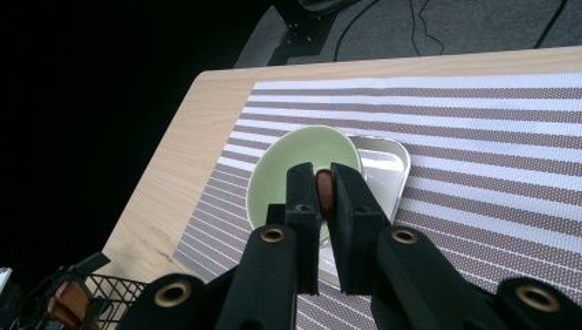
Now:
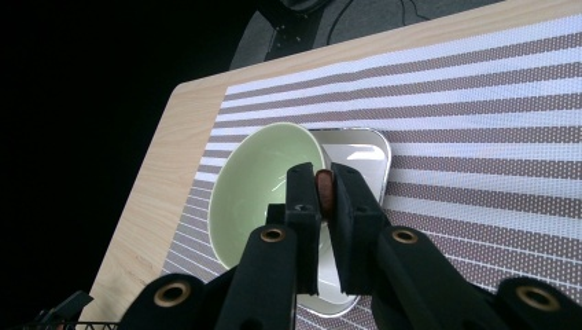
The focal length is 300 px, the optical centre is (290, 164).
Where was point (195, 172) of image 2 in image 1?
[218, 157]
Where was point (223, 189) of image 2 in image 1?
[261, 176]
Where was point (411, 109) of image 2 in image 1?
[429, 128]
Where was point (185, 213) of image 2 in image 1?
[206, 193]
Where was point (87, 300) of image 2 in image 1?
[103, 262]
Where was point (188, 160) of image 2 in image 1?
[211, 144]
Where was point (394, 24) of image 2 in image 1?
[404, 39]
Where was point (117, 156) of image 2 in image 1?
[122, 130]
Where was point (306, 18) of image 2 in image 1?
[319, 20]
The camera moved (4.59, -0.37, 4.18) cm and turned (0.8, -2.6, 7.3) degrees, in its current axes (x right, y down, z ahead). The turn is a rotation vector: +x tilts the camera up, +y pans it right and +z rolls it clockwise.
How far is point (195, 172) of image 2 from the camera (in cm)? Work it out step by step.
Match in image 1: (218, 157)
Lens distortion: small
Without the rotation = (218, 157) rotated by (-0.8, 2.6, -7.3) degrees = (232, 169)
Disparity in x = 232 - 195 = 37 px
Pixels from centre = 232 - 290 = -58 px
Depth = (focal length * move right - pixels from centre * move ahead) / disparity = (300 * 4.59 - (-58) * 4.18) / 37 = (1377 - (-242.44)) / 37 = 1619.44 / 37 = 43.8 cm
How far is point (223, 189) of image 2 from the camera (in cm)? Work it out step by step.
Match in image 1: (261, 176)
Lens distortion: small
Without the rotation = (261, 176) rotated by (-0.8, 2.6, -7.3) degrees = (277, 183)
Disparity in x = 277 - 223 = 54 px
Pixels from centre = 277 - 290 = -13 px
Depth = (focal length * move right - pixels from centre * move ahead) / disparity = (300 * 4.59 - (-13) * 4.18) / 54 = (1377 - (-54.34)) / 54 = 1431.34 / 54 = 26.5 cm
